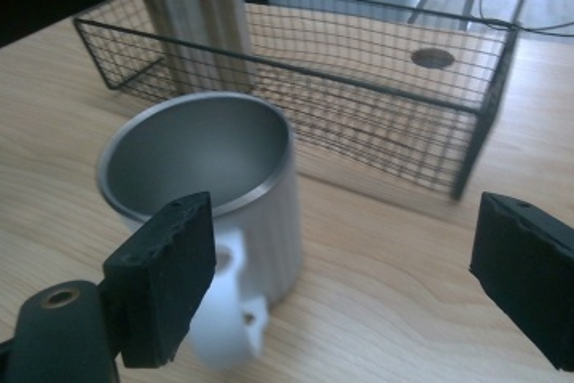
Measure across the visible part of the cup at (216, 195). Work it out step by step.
Physical size ≈ 12.4 cm
Edge pixels: (162, 104), (278, 298)
Apparent size = √((278 − 162)² + (298 − 104)²) = 226 px
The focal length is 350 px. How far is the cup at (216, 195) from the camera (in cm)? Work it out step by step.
Distance = focal length × physical size / apparent size = 350 × 12.4 / 226 = 19.2 cm
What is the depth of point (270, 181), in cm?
13.9
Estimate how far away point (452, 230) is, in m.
0.24
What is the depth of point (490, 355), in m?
0.19
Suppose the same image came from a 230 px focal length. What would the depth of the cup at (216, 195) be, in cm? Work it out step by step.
Distance = focal length × physical size / apparent size = 230 × 12.4 / 226 = 12.6 cm
